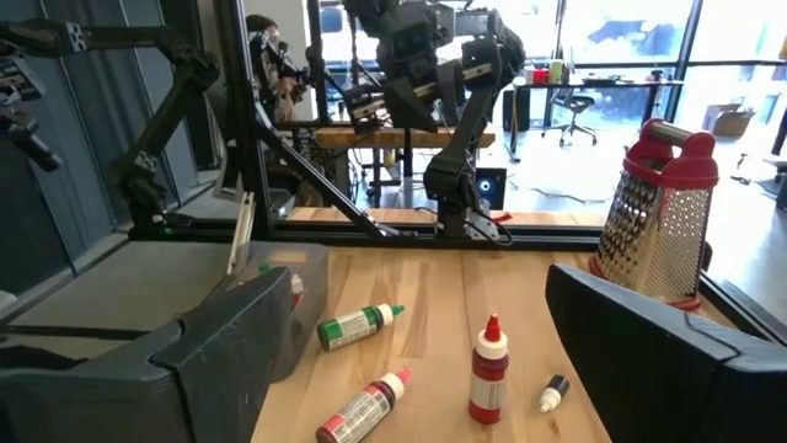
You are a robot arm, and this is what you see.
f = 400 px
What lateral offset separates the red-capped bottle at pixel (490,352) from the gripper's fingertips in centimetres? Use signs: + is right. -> 8.0
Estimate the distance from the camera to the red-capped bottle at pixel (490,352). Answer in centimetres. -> 36.6
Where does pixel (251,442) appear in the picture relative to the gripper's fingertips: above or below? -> below
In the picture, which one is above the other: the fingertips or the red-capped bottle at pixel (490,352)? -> the fingertips
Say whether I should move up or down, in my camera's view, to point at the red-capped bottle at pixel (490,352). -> down
